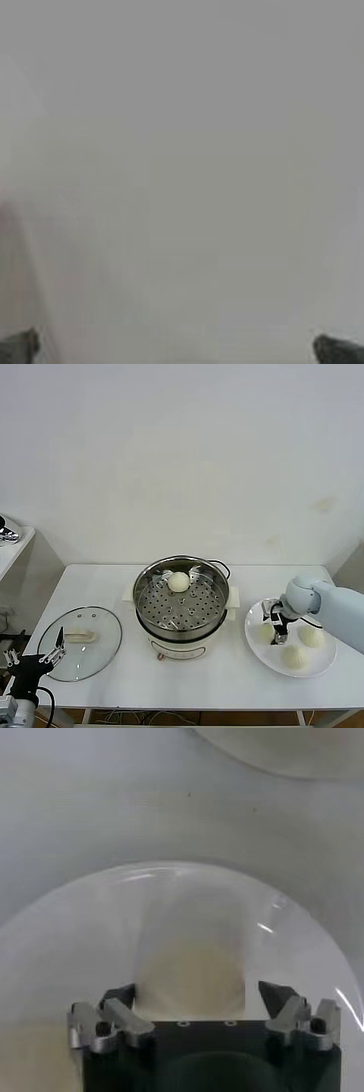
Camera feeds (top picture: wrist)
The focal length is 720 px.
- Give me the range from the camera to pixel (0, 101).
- approximately 742 mm
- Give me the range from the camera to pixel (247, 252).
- approximately 729 mm
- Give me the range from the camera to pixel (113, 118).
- approximately 727 mm
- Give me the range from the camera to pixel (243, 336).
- approximately 745 mm
